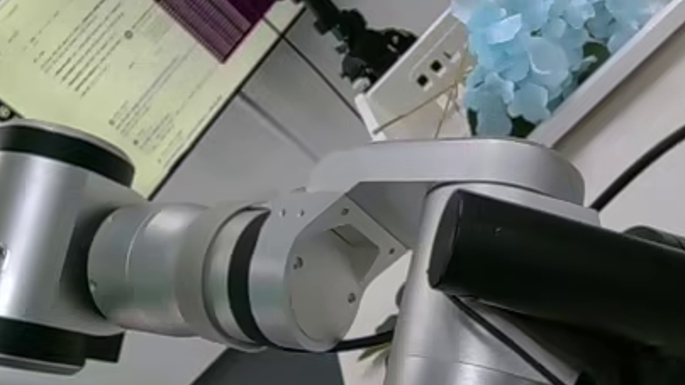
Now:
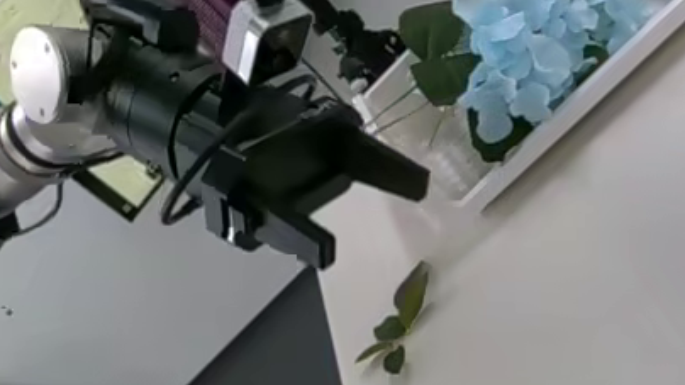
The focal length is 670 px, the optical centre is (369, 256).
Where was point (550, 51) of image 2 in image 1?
[547, 53]
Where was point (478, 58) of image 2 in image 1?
[476, 60]
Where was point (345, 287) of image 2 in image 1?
hidden
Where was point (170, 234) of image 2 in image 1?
hidden
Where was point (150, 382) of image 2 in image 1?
[153, 381]
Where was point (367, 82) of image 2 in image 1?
[369, 81]
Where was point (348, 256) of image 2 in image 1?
hidden
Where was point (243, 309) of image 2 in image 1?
hidden
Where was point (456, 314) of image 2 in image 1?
hidden
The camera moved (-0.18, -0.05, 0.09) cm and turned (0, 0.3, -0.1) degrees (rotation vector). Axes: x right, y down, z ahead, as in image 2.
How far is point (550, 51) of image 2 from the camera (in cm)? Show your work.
Match in image 1: (547, 53)
Lens distortion: small
With the camera's turn undone = (547, 53) rotated by (0, -0.3, 0.1) degrees = (544, 54)
Parallax in x = 544 − 550 = -6 px, too small to triangulate
Estimated depth ≈ 63.0 cm
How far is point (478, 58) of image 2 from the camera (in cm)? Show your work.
Match in image 1: (476, 60)
Lens distortion: small
With the camera's turn undone = (476, 60) rotated by (0, -0.3, 0.1) degrees = (473, 60)
Parallax in x = 473 − 478 = -5 px, too small to triangulate
Estimated depth ≈ 64.3 cm
